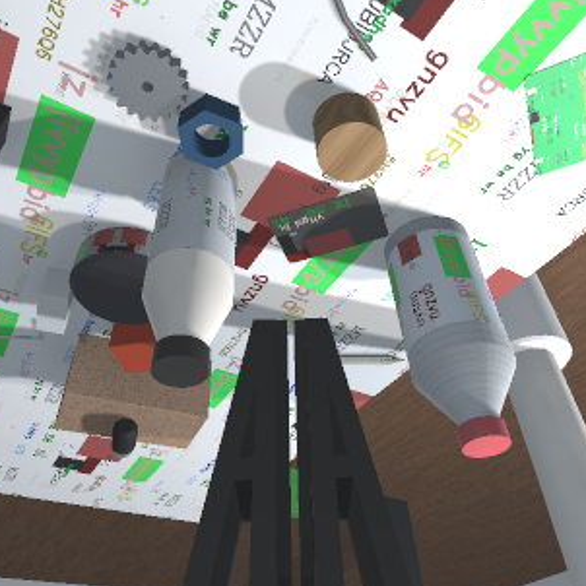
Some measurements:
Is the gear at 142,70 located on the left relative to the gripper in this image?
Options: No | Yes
Yes

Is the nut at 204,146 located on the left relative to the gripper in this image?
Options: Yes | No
Yes

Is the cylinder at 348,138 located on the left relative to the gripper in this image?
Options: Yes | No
No

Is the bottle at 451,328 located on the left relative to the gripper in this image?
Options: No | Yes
No

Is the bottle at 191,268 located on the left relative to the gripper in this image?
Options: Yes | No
Yes

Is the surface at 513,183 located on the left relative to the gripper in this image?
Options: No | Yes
No

